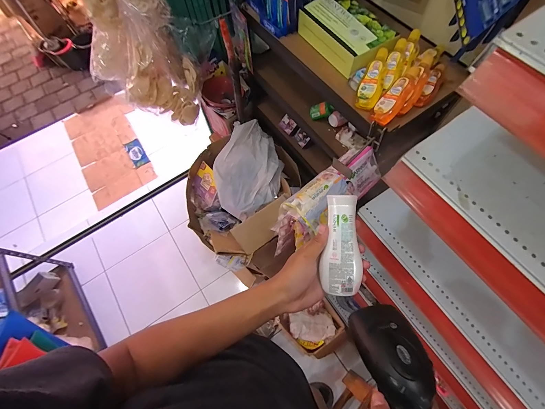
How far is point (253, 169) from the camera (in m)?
0.955
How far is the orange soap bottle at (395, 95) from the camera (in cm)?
53.1
